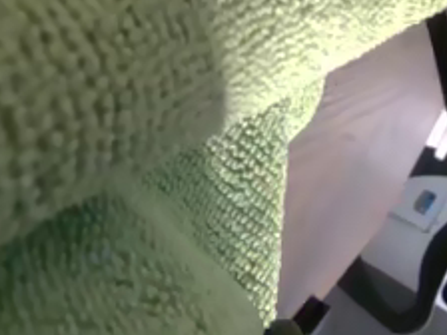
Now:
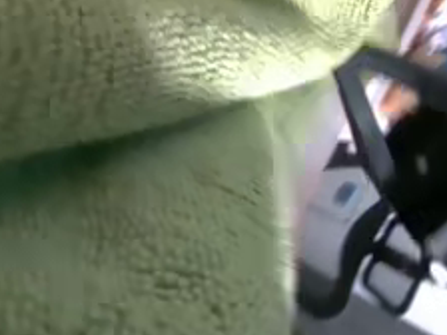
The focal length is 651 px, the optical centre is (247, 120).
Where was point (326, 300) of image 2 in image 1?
[406, 313]
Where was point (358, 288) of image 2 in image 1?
[439, 302]
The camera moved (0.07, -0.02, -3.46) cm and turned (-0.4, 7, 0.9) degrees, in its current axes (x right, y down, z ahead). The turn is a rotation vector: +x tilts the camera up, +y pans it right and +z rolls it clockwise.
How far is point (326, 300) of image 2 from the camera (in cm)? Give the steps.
Same point in image 1: (406, 313)
Lens distortion: small
Without the rotation = (406, 313) rotated by (0.4, -7, -0.9) degrees = (326, 302)
Parallax in y = 302 - 300 = 2 px, too small to triangulate
Depth ≈ 188.0 cm
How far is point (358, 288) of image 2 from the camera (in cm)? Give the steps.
Same point in image 1: (439, 302)
Lens distortion: small
Without the rotation = (439, 302) rotated by (0.4, -7, -0.9) degrees = (358, 290)
Parallax in y = 290 - 288 = 2 px, too small to triangulate
Depth ≈ 188.6 cm
